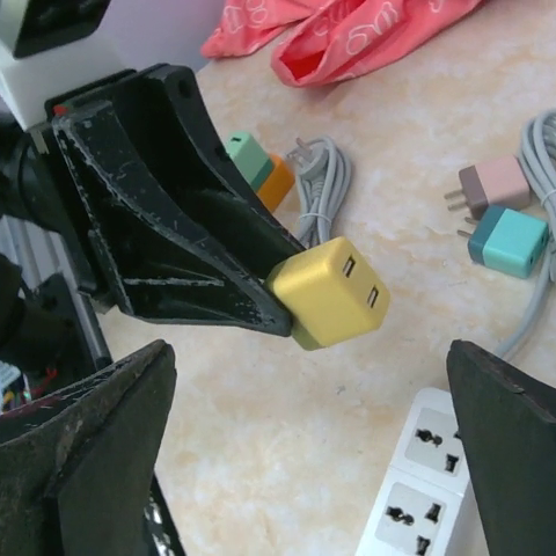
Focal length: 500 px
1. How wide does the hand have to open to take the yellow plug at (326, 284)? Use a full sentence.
Width-wise, the yellow plug at (326, 284) comes in at 1.6 inches.
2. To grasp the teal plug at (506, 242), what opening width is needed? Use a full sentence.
The real width of the teal plug at (506, 242) is roughly 1.9 inches.
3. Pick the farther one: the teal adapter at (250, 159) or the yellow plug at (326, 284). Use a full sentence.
Between the teal adapter at (250, 159) and the yellow plug at (326, 284), the greater distance from the camera belongs to the teal adapter.
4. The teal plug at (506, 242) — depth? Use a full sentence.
Along the camera's viewing axis, the teal plug at (506, 242) is 14.0 inches out.
